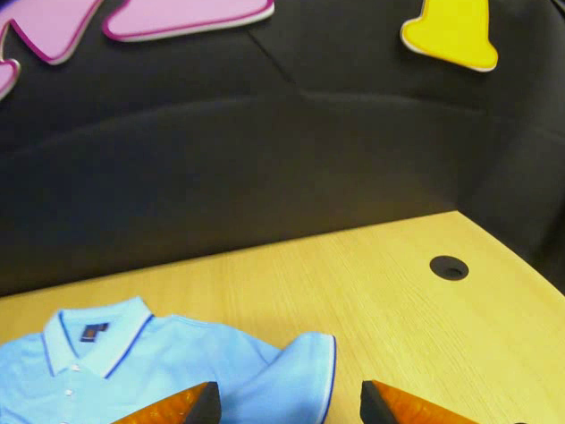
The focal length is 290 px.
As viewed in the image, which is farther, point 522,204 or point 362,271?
point 522,204

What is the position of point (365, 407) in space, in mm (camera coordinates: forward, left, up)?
(106, -42, -108)

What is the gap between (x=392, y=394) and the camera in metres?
0.101

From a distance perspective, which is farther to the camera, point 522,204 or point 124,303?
point 522,204

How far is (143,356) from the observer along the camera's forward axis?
232 millimetres

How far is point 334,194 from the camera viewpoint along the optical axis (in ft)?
1.196

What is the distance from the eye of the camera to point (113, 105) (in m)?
0.222

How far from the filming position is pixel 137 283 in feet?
1.139

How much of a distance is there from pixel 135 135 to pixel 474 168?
18.62 inches

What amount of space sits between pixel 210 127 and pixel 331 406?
0.303 m

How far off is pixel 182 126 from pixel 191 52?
86 millimetres

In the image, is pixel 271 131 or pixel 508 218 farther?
pixel 508 218

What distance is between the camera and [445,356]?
0.629 feet

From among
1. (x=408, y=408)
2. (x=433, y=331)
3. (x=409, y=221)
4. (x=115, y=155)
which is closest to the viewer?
(x=408, y=408)

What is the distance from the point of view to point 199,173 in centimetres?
29.9

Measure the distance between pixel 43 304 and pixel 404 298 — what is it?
50.8 centimetres

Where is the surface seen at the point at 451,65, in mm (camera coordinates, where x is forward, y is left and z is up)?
(273, -207, 225)

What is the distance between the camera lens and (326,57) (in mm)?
251

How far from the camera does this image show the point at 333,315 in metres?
0.267

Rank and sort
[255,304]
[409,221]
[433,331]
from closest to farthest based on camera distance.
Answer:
1. [433,331]
2. [255,304]
3. [409,221]

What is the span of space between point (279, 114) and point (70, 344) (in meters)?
0.382

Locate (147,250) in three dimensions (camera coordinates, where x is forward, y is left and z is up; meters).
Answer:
(0.345, 0.179, -0.051)

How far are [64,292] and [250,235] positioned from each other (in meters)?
0.312
